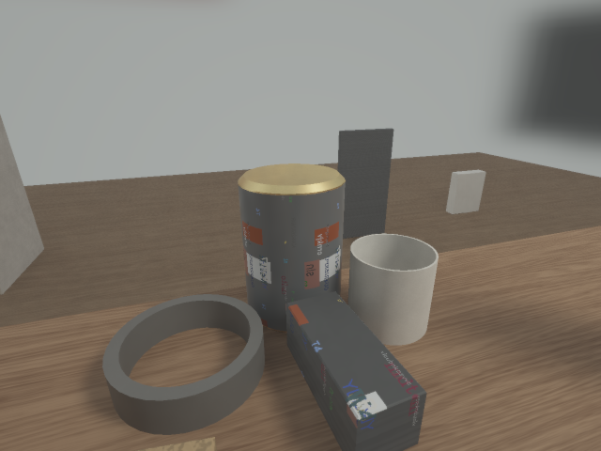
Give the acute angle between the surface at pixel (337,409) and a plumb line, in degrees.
0°
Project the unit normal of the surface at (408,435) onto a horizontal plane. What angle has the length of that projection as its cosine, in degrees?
0°
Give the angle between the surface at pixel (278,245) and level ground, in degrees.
90°
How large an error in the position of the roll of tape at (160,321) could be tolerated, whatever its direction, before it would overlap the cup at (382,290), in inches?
3 in
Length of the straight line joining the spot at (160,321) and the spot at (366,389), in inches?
6 in
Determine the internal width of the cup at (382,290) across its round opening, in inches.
2 in
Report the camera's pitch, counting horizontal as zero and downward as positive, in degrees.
22°
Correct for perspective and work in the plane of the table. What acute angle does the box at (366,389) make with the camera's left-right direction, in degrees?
68°
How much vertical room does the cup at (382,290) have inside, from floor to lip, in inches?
2 in
